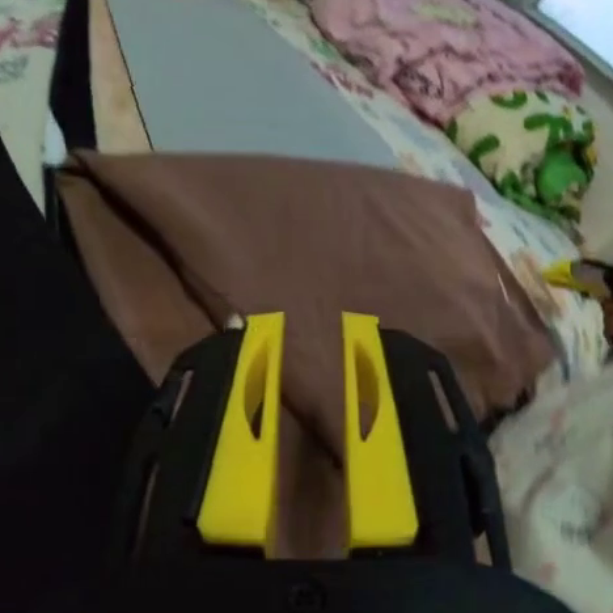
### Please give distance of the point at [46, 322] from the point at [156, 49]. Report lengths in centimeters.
about 78.5 cm

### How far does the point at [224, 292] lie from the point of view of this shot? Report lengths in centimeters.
about 40.7 cm

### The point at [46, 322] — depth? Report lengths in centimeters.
about 24.2 cm

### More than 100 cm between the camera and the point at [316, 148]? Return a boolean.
false

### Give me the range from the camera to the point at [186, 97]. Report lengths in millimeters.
about 615 mm

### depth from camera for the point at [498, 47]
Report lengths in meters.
about 1.220 m

